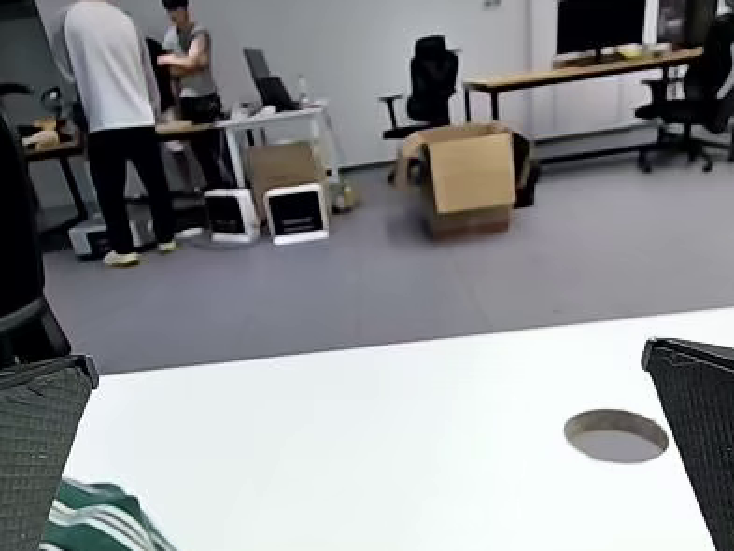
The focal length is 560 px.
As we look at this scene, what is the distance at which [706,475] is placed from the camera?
8.3cm

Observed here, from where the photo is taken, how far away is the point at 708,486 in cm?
8.3

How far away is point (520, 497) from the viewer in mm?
276

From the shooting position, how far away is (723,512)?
0.258ft

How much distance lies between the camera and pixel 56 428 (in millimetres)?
82

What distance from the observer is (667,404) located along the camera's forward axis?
95 millimetres

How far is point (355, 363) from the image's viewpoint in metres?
0.41
